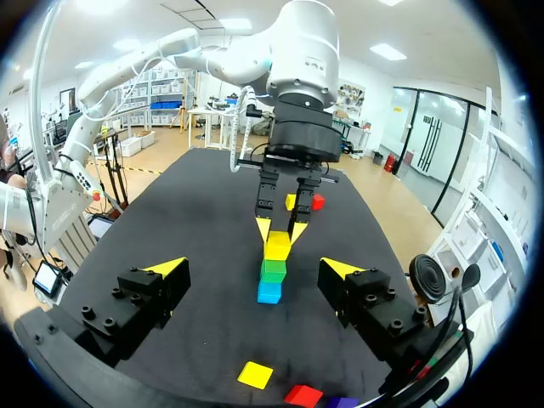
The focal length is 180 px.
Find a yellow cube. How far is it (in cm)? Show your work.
Location: (278, 242)
Edge pixels: (277, 231), (277, 260)
Apparent size = 260 - 231 = 29 px
Actual size ≈ 4.1 cm
Distance from the camera = focal length × actual size / apparent size = 180 × 4.1 / 29 = 25.4 cm
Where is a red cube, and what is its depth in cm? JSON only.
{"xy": [318, 201], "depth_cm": 45.7}
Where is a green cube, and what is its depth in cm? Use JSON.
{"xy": [273, 269], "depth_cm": 22.8}
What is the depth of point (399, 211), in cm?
209.7
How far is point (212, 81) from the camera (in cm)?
354.1
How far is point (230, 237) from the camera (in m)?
0.345
